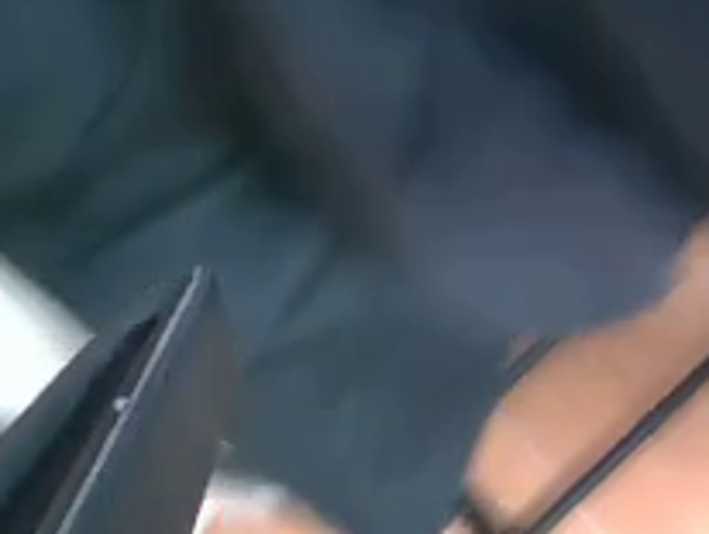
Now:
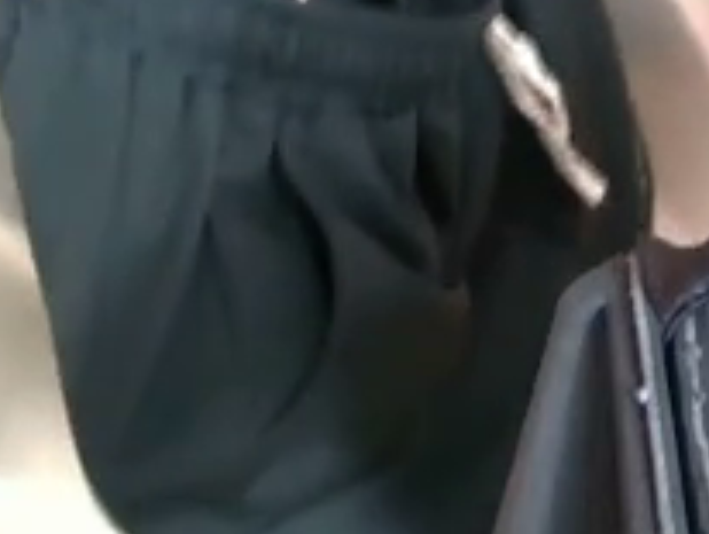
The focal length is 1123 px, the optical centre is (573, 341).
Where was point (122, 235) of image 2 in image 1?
out of view
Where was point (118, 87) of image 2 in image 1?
out of view
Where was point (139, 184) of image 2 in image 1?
out of view
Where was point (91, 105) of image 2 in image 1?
out of view
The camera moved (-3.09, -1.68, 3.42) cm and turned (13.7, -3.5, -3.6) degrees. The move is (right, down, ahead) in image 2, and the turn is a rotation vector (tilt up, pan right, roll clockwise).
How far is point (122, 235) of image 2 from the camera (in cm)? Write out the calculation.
Match in image 1: out of view, so can't triangulate
Depth ~ 30.9 cm
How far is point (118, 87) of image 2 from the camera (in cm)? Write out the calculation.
Match in image 1: out of view, so can't triangulate
Depth ~ 30.8 cm
